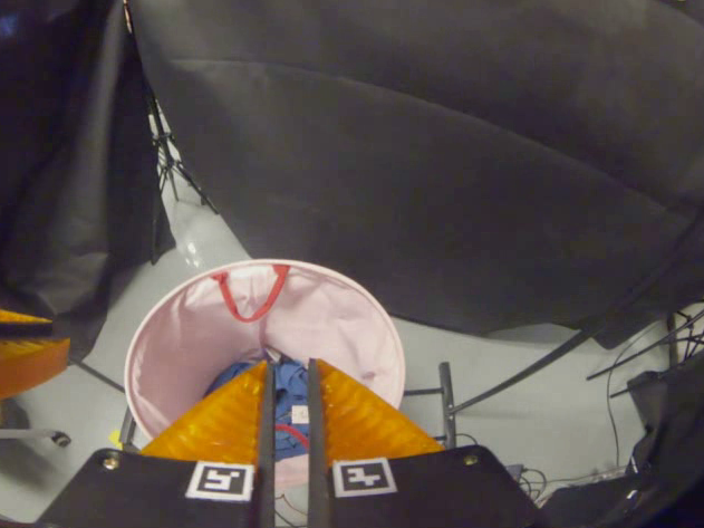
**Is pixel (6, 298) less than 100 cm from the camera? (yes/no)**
Yes

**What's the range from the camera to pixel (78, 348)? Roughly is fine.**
About 63 cm

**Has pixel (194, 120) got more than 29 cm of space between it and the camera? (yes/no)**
Yes

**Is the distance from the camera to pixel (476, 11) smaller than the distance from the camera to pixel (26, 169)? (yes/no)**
Yes

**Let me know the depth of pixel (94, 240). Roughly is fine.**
About 61 cm

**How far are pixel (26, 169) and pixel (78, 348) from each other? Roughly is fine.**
About 48 cm

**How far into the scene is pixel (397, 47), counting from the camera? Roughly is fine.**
About 40 cm

